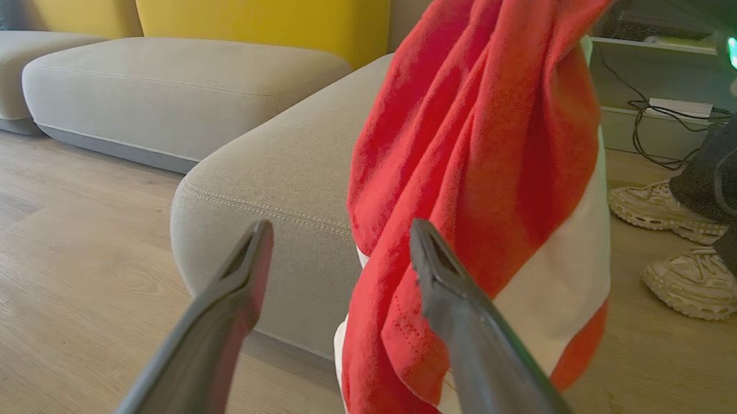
[request] For the log: distance between the spot at pixel (39,182) and the spot at pixel (545,258)?
(A) 0.67 m
(B) 3.09 m
(C) 1.44 m
[reply] C
[request] Which one is less deep in the scene, the spot at pixel (671,339) or the spot at pixel (39,182)?
(A) the spot at pixel (39,182)
(B) the spot at pixel (671,339)
[reply] B
[request] Is the spot at pixel (545,258) more remote from the camera than the spot at pixel (321,309)?
(A) Yes
(B) No
[reply] B
